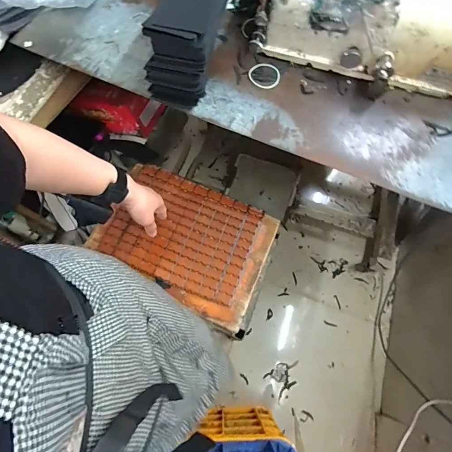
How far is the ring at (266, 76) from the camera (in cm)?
60.0
